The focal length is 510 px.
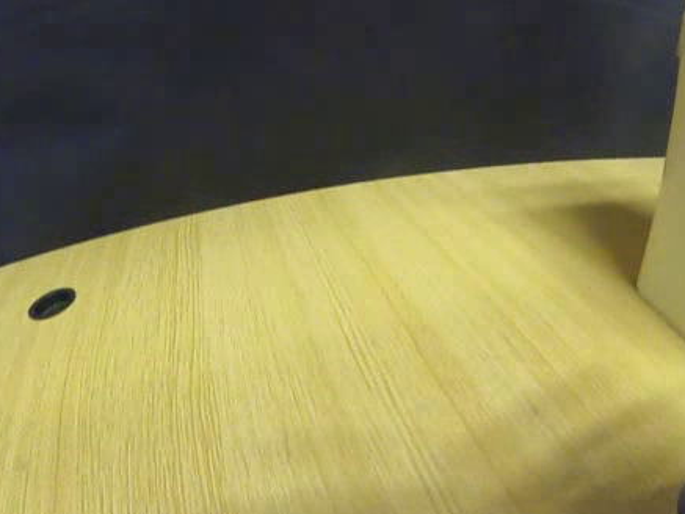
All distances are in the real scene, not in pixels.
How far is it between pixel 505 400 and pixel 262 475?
14.6cm

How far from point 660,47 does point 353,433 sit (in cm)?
64.8

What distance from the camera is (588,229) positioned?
1.482 ft

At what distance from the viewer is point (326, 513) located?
8.31 inches

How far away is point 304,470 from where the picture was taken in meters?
0.236

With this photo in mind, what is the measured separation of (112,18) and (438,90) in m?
0.353

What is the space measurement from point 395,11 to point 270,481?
0.481 m

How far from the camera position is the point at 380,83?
508 millimetres

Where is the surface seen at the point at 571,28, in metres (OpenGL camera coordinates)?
(0.248, 0.320, -0.493)

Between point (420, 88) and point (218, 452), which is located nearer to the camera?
point (218, 452)

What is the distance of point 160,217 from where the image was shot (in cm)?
54.9

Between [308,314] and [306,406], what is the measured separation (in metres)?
0.098

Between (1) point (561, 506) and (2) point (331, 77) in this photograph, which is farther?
(2) point (331, 77)

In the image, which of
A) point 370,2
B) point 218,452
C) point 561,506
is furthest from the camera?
point 370,2

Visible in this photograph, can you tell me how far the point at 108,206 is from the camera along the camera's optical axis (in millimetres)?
521

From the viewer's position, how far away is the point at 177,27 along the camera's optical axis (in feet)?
1.382

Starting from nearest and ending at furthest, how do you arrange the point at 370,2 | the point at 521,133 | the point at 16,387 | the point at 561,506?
the point at 561,506
the point at 16,387
the point at 370,2
the point at 521,133

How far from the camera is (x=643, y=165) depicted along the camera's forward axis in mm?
619

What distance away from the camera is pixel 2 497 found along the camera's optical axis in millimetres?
230

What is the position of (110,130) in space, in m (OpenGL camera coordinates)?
(-0.240, 0.156, -0.468)

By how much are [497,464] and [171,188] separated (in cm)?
45.7

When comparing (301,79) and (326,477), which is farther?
(301,79)

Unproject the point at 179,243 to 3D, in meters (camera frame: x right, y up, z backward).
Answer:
(-0.166, 0.020, -0.495)
